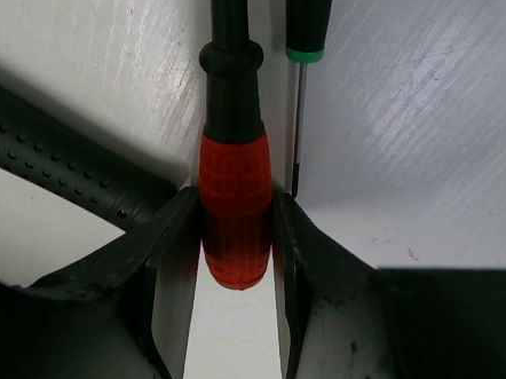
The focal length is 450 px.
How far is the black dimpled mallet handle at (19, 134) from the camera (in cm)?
13.9
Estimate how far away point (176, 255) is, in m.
0.11
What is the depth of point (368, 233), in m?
0.15
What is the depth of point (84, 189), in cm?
13.6
